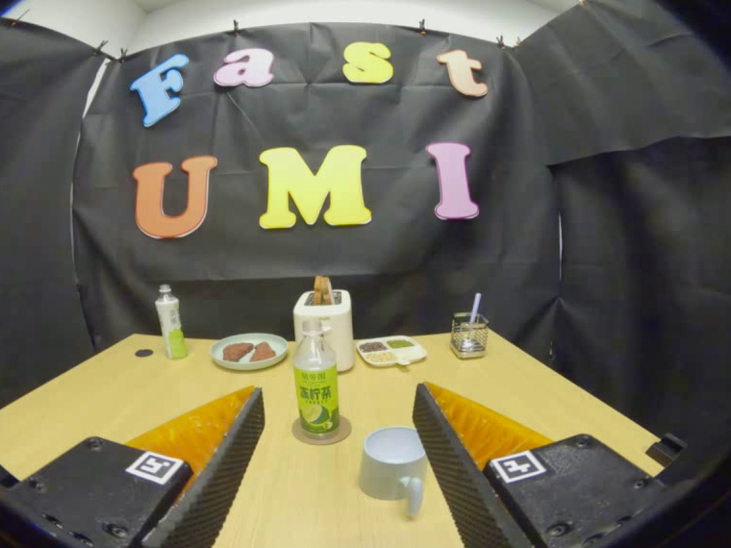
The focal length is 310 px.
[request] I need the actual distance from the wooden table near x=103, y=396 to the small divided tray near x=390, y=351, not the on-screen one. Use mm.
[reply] That's roughly 664mm.
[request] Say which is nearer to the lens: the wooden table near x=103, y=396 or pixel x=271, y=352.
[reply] the wooden table near x=103, y=396
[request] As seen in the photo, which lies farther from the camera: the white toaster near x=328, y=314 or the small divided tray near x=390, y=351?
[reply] The small divided tray, by depth.
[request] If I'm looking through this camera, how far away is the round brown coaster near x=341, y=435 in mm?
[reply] The round brown coaster near x=341, y=435 sits about 410mm away.
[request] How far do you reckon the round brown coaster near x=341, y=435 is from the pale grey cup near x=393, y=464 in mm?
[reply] I get 182mm.
